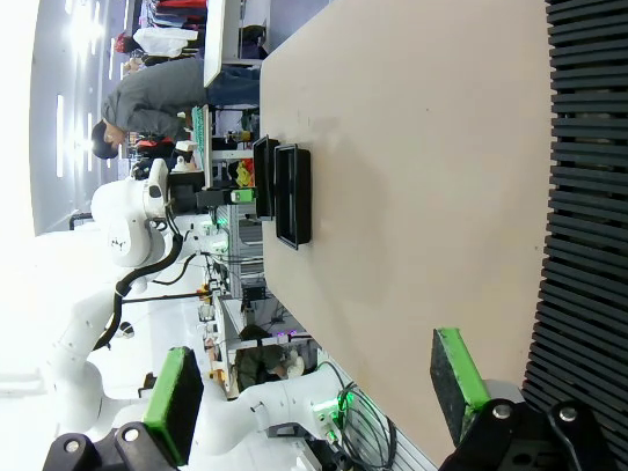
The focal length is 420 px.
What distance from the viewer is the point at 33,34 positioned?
331.2 cm

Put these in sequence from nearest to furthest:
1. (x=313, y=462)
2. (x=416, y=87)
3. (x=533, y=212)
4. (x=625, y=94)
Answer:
(x=625, y=94) < (x=533, y=212) < (x=416, y=87) < (x=313, y=462)

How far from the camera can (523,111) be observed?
28.7cm

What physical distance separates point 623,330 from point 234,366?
9.143ft

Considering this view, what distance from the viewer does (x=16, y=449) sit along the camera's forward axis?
2.92 m

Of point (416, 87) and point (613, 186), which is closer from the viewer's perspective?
point (613, 186)

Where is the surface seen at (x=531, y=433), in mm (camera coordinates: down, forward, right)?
(51, 90, 55)

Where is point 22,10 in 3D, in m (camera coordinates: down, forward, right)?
(-2.353, 3.202, -3.107)

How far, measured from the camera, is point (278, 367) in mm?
3180

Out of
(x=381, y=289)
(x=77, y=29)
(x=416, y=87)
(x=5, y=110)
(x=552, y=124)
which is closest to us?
(x=552, y=124)

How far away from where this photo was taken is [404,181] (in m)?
0.46

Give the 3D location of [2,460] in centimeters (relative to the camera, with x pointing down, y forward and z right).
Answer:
(207.9, 273.6, -295.1)

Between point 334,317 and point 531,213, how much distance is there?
438 mm

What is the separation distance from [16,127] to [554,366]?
4.66 metres

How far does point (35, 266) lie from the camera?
3.67 m

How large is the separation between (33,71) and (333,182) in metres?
4.40

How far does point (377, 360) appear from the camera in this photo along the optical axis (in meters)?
0.55

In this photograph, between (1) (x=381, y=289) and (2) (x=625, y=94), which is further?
(1) (x=381, y=289)

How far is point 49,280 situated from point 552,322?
14.962 ft

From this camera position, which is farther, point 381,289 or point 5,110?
point 5,110

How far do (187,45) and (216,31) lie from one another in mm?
2656

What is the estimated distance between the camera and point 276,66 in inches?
35.56

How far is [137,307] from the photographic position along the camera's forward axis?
2702 mm
